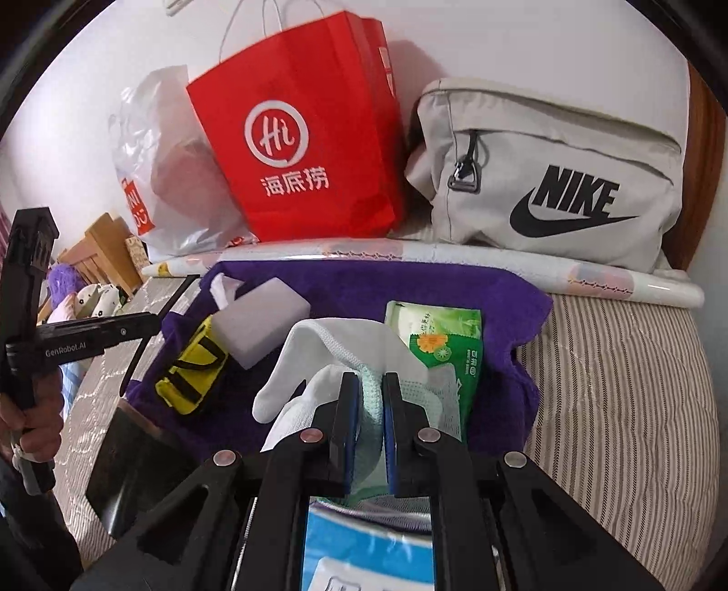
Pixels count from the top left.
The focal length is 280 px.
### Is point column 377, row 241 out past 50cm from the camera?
nope

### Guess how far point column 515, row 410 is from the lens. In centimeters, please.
14.9cm.

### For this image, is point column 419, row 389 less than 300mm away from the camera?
yep

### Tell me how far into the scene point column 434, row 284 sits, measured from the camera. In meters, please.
It's roughly 0.238m from the lens.

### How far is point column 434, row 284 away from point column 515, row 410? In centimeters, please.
It's about 12.7cm.

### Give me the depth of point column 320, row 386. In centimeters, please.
Depth: 12.1cm.

